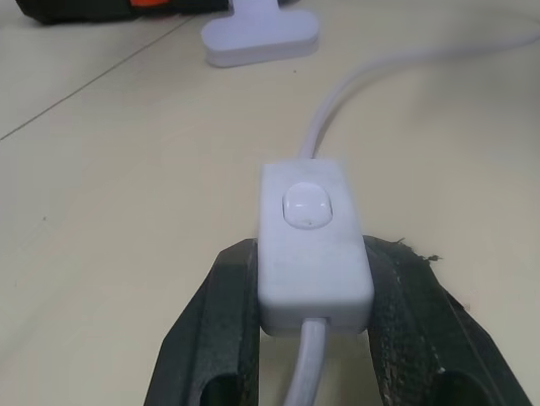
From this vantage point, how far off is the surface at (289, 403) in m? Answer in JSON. {"estimate_m": 0.073}
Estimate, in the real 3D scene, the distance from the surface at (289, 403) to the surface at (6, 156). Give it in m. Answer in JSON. {"estimate_m": 0.198}
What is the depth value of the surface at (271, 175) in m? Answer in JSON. {"estimate_m": 0.108}
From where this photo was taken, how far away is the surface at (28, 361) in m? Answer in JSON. {"estimate_m": 0.117}
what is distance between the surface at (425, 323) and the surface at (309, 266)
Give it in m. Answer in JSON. {"estimate_m": 0.026}
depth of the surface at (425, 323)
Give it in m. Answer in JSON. {"estimate_m": 0.064}
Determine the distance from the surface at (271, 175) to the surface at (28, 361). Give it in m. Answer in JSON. {"estimate_m": 0.091}
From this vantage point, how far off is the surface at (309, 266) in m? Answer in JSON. {"estimate_m": 0.083}
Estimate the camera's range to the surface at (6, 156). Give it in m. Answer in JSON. {"estimate_m": 0.203}
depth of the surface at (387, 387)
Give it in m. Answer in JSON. {"estimate_m": 0.073}
